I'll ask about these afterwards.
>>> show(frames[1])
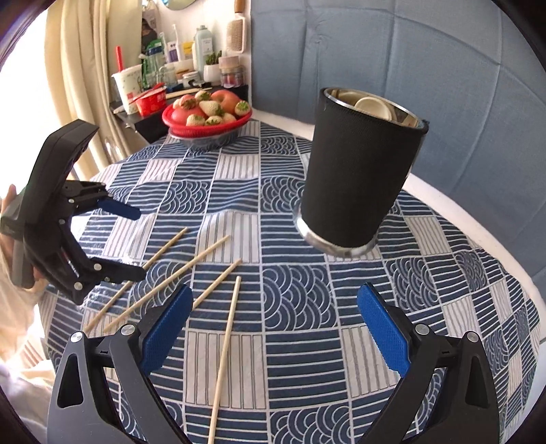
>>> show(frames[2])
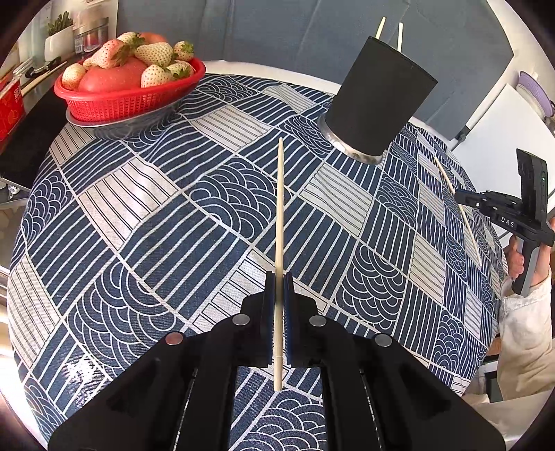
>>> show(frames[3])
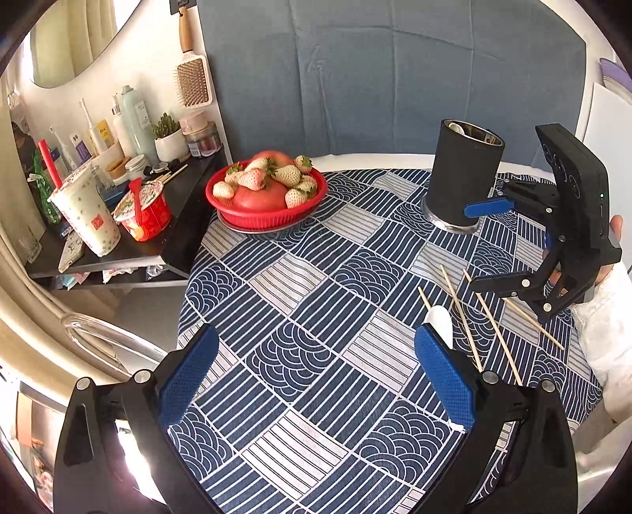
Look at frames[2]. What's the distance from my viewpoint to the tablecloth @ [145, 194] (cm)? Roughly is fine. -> 15
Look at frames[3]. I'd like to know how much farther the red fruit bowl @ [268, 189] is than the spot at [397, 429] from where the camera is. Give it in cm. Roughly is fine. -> 12
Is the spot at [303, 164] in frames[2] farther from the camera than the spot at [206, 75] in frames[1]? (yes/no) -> No.
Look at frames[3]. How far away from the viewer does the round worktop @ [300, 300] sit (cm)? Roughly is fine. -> 29
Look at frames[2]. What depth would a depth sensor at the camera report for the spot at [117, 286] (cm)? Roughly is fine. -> 11
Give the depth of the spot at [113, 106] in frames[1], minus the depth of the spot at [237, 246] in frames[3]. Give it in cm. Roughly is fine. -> 22
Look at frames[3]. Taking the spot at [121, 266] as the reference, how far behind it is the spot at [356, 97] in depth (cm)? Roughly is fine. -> 16
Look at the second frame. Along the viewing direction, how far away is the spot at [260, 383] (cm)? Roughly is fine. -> 11
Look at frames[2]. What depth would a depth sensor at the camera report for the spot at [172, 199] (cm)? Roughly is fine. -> 16
